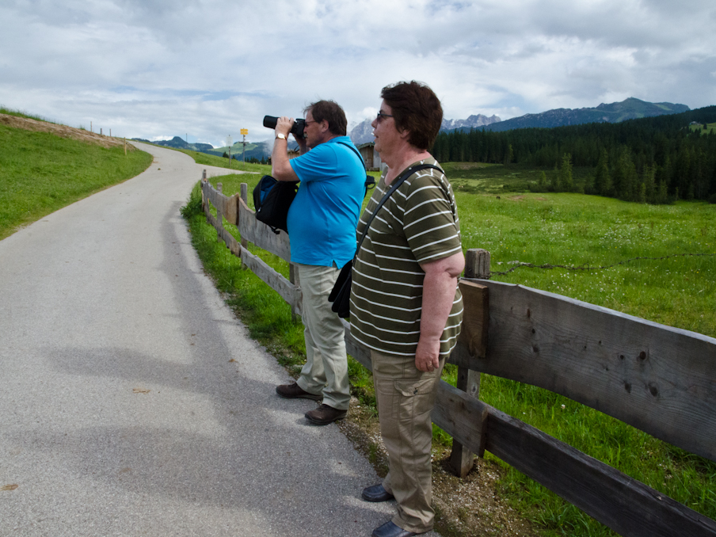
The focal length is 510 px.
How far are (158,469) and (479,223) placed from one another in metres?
17.3

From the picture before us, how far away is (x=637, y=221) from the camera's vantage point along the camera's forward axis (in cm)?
2054

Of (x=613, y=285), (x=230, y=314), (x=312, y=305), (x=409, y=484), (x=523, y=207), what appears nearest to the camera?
(x=409, y=484)

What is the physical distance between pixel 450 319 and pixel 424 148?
0.79 m

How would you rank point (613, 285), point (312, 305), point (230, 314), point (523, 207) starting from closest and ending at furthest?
1. point (312, 305)
2. point (230, 314)
3. point (613, 285)
4. point (523, 207)

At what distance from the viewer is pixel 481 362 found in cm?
297

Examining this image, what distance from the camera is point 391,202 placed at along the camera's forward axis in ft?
7.34

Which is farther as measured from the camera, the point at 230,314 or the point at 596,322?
the point at 230,314

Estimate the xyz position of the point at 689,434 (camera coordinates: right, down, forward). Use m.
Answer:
(1.28, 0.64, 1.99)

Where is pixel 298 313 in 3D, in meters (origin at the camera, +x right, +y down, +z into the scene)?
(-0.58, 0.44, 5.03)

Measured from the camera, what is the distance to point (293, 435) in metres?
3.57

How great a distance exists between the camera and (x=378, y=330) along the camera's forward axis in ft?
7.74

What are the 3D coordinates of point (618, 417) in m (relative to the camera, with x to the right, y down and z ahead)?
(1.15, 0.66, 2.28)

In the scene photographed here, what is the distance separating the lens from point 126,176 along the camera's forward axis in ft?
91.0

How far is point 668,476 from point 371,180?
2.73m

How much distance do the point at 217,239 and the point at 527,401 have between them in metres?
8.52

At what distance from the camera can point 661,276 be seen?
364 inches

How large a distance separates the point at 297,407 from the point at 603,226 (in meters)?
17.3

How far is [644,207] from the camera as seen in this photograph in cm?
3162

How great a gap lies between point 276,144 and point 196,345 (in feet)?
8.88

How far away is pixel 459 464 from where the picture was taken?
308cm

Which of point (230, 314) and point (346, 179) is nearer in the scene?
point (346, 179)
